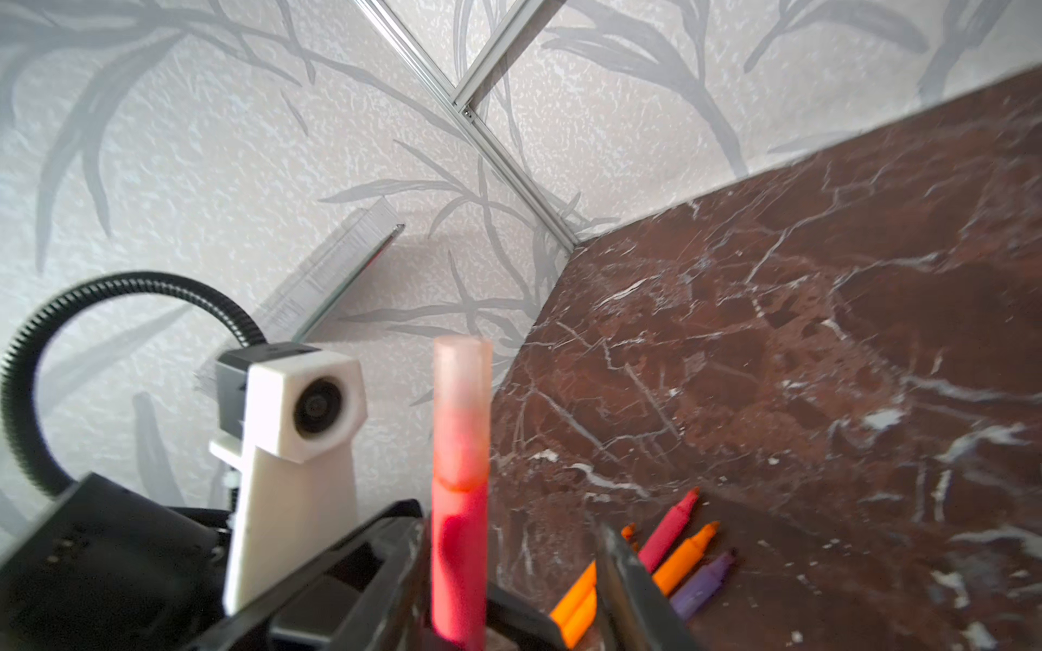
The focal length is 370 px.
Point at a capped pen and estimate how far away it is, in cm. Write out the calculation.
Location: (459, 563)
Endpoints: (431, 493), (488, 494)
Size in the image = √((488 - 431)² + (494 - 493)²) = 57 px
Real size ≈ 1.5 cm
Distance from the camera = focal length · real size / size in the image = 370 · 1.5 / 57 = 9.7 cm
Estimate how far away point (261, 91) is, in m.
0.600
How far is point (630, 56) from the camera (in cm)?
55.4
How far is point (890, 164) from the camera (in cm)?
39.6
